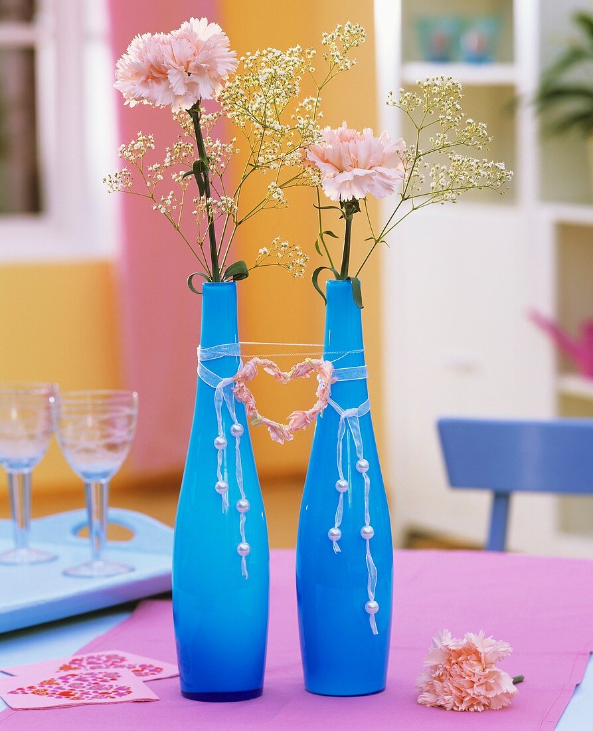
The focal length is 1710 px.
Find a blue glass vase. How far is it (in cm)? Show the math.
Position in the image: (219, 539)
Edges: (216, 285), (222, 700)
Size in pixels = sqrt((222 - 216)**2 + (700 - 285)**2) = 415 px
True size ~ 27.9 cm
Distance = focal length * true size / size in pixels = 1710 * 27.9 / 415 = 115.0 cm
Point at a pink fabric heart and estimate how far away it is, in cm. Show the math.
Position in the image: (285, 379)
Edges: (238, 401), (337, 379)
Size in pixels = sqrt((337 - 238)**2 + (401 - 379)**2) = 101 px
True size ~ 6.8 cm
Distance = focal length * true size / size in pixels = 1710 * 6.8 / 101 = 115.1 cm
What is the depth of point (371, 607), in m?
1.146
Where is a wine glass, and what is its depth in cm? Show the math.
Position in the image: (97, 459)
Edges: (95, 576), (97, 392)
Size in pixels = sqrt((97 - 95)**2 + (576 - 392)**2) = 184 px
True size ~ 15.6 cm
Distance = focal length * true size / size in pixels = 1710 * 15.6 / 184 = 145.0 cm
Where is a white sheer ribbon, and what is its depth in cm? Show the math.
Position in the image: (361, 462)
Edges: (346, 367), (372, 633)
Size in pixels = sqrt((372 - 346)**2 + (633 - 367)**2) = 267 px
True size ~ 17.9 cm
Distance = focal length * true size / size in pixels = 1710 * 17.9 / 267 = 114.6 cm
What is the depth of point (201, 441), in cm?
115.5
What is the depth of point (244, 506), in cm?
114.7
